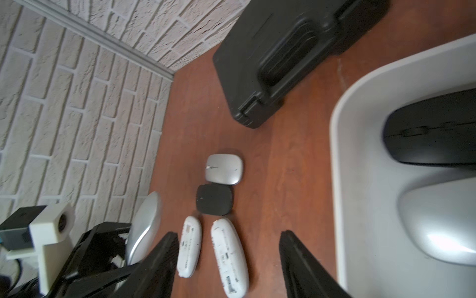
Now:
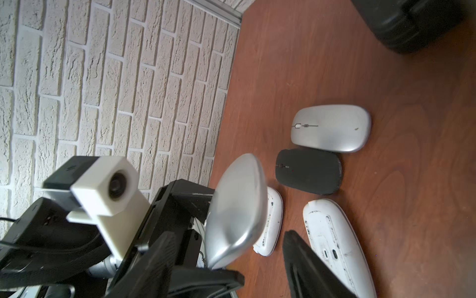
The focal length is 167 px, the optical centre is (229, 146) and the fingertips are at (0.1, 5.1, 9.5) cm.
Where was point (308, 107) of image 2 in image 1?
[213, 154]
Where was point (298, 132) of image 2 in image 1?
[208, 171]
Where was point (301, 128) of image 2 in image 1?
[209, 169]
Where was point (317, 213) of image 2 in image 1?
[218, 229]
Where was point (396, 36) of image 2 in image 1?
[243, 122]
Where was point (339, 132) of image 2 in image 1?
[228, 172]
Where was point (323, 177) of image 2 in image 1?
[221, 203]
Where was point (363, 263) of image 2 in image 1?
[241, 256]
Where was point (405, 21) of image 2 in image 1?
[243, 117]
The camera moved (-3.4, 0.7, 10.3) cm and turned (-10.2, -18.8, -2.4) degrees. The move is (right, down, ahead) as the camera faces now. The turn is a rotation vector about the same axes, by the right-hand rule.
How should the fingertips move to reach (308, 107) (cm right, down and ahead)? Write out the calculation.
Same point in image 1: (213, 154)
Lens distortion: small
Corrected for the turn = (213, 154) rotated by (10.2, 18.8, 2.4) degrees = (269, 124)
Disparity in x = 269 - 308 = -39 px
Pixels from centre = 269 - 229 = 40 px
Depth = (focal length × move right - pixels from centre × move ahead) / disparity = (167 × (-3.4) - 40 × 10.3) / (-39) = (-567.8 - 412) / (-39) = -979.8 / (-39) = 25.1 cm
Right of the camera ≈ 11.8 cm
Down from the camera ≈ -5.4 cm
Offset = (right, down, depth) - fingertips = (11.8, -5.4, 25.1) - (0.1, 5.1, 9.5) = (11.7, -10.5, 15.6) cm
Between the fingers? no
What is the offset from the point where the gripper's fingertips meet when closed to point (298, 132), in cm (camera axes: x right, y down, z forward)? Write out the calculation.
Same point in image 1: (208, 171)
Lens distortion: small
Corrected for the turn = (208, 171) rotated by (10.2, 18.8, 2.4) degrees = (263, 141)
Disparity in x = 263 - 298 = -35 px
Pixels from centre = 263 - 229 = 34 px
Depth = (focal length × move right - pixels from centre × move ahead) / disparity = (167 × (-3.4) - 34 × 10.3) / (-35) = (-567.8 - 350.2) / (-35) = -918 / (-35) = 26.2 cm
Right of the camera ≈ 10.8 cm
Down from the camera ≈ -2.0 cm
Offset = (right, down, depth) - fingertips = (10.8, -2.0, 26.2) - (0.1, 5.1, 9.5) = (10.7, -7.1, 16.7) cm
Between the fingers? no
